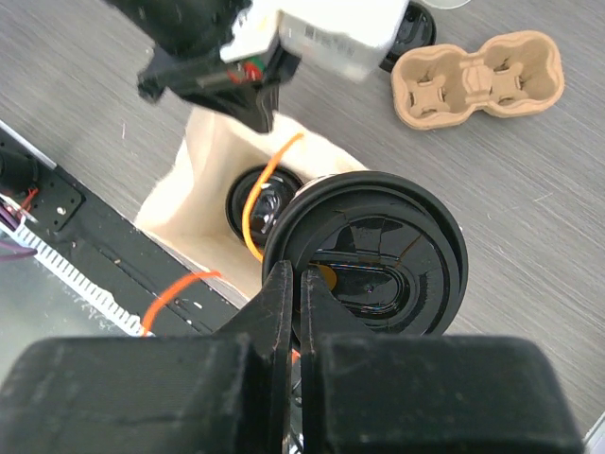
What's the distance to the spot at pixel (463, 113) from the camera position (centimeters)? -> 47.0
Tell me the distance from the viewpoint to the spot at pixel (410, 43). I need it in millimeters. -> 493
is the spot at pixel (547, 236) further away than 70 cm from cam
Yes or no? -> No
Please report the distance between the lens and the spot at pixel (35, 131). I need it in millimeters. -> 556
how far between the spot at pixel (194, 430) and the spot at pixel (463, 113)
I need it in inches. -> 20.3
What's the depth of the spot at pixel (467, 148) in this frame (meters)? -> 0.524
